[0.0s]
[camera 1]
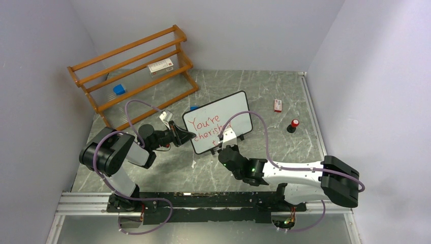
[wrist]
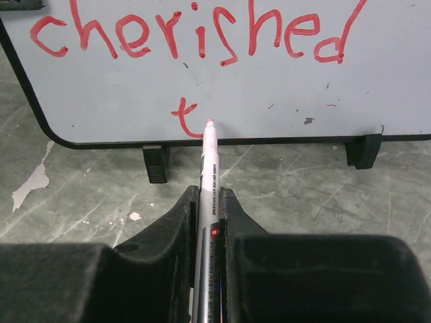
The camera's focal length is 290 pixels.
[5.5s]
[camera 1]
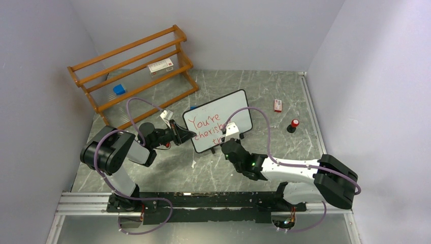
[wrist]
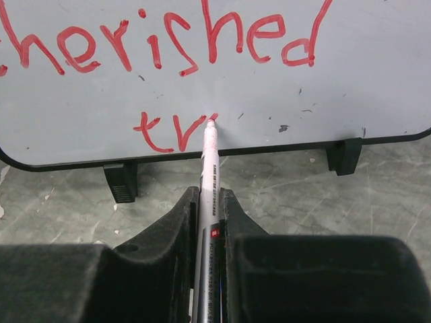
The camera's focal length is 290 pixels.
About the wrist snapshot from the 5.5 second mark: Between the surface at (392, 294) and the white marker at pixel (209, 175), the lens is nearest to the surface at (392, 294).
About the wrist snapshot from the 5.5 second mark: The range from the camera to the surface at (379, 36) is fourteen centimetres.
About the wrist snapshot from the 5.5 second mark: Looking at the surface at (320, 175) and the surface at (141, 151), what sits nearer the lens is the surface at (141, 151).
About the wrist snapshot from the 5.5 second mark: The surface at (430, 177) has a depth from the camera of twenty-three centimetres.
